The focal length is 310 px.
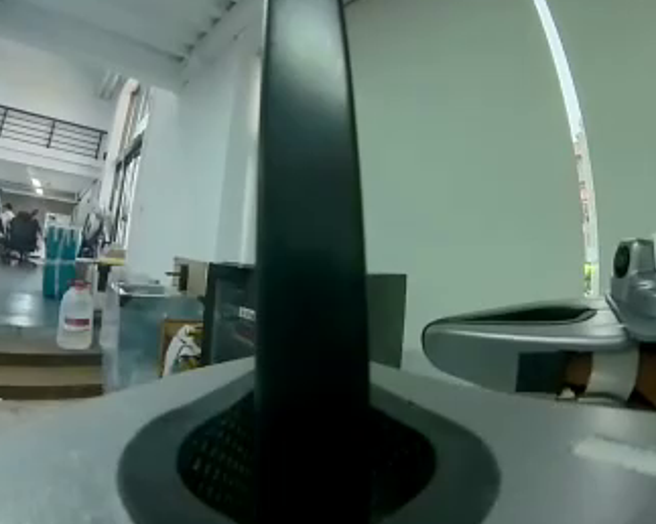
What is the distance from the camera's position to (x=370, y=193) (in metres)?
1.376

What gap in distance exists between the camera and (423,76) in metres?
1.181

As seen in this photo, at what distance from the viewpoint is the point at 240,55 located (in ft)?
6.021

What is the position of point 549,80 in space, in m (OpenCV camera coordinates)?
(0.805, -0.597, 0.856)

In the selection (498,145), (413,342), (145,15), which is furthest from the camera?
(145,15)

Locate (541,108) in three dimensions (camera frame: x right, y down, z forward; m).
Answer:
(0.760, -0.497, 0.888)

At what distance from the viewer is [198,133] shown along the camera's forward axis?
7.036 feet

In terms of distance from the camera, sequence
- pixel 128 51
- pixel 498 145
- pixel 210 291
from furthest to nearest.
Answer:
pixel 128 51 > pixel 498 145 > pixel 210 291

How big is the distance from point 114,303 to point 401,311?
148.4 cm

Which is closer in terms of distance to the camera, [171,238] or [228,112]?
[228,112]

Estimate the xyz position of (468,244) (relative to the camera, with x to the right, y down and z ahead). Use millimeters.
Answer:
(507, -52, 1084)

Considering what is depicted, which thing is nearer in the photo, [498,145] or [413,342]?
[498,145]

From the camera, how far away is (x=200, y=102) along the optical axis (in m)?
2.180

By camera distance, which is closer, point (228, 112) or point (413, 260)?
point (413, 260)

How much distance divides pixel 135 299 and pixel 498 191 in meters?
1.717

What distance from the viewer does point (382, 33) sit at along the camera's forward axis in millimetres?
1309

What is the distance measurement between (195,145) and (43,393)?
6.803ft

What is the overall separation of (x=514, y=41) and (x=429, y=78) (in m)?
0.383

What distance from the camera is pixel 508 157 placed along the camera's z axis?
0.978 meters

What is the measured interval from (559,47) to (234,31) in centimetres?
211.1

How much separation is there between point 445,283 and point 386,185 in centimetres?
48.2

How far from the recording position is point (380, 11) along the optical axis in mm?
1309

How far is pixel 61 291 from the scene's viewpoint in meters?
2.921
